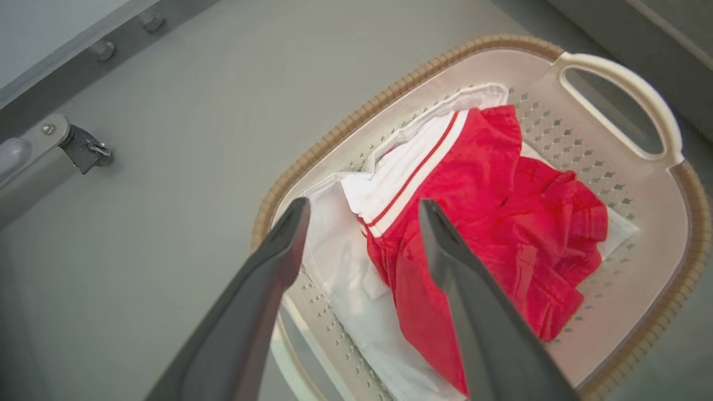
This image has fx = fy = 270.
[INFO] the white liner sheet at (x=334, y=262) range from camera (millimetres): 278
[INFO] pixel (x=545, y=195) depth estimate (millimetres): 242
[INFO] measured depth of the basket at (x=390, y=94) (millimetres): 247
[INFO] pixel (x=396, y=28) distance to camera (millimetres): 415
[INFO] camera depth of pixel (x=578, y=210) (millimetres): 226
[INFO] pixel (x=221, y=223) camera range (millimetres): 371
